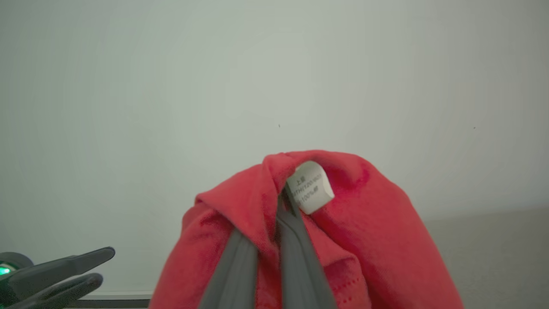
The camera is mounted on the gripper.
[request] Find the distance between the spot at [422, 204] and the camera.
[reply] 61.5 cm
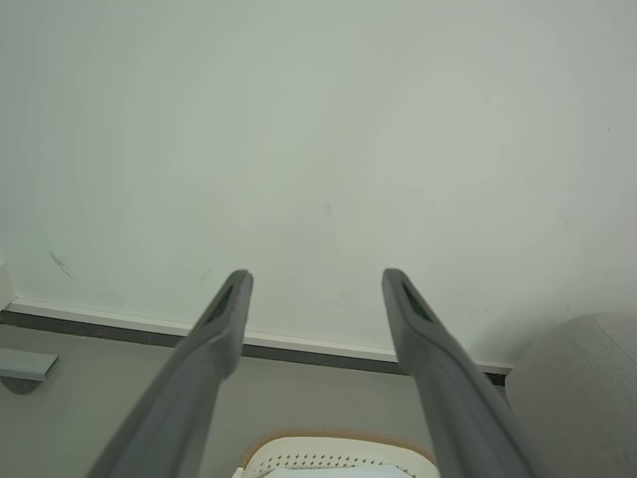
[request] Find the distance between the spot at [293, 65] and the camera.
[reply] 45.7 cm
